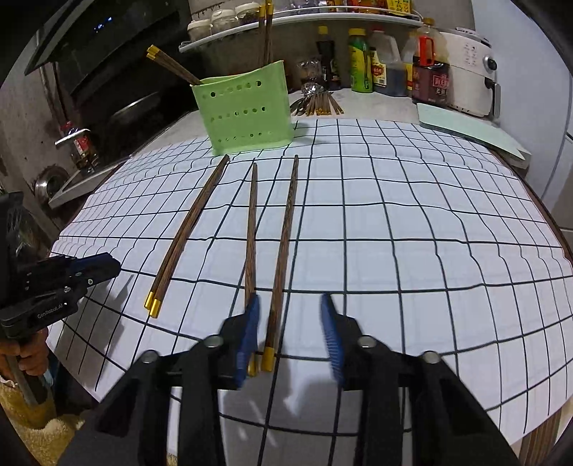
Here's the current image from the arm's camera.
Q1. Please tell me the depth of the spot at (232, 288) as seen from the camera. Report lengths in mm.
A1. About 162 millimeters.

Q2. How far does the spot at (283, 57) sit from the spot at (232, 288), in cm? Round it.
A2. About 80 centimeters.

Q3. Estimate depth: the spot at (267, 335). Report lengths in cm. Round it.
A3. About 13 centimeters.

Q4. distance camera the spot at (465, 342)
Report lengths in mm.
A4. About 102 millimeters.

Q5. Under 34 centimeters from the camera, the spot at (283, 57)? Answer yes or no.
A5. No.

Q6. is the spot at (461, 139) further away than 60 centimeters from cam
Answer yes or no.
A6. No.

